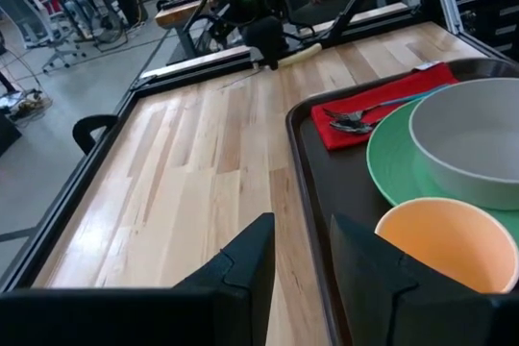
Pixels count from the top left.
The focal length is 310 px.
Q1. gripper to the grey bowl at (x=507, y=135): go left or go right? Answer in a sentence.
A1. That's right.

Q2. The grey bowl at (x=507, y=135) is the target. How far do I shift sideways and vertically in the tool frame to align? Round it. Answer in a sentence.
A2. Move 10 inches to the right and 1 inch down.

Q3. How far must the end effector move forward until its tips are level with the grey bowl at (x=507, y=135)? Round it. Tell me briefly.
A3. Close to 10 inches.

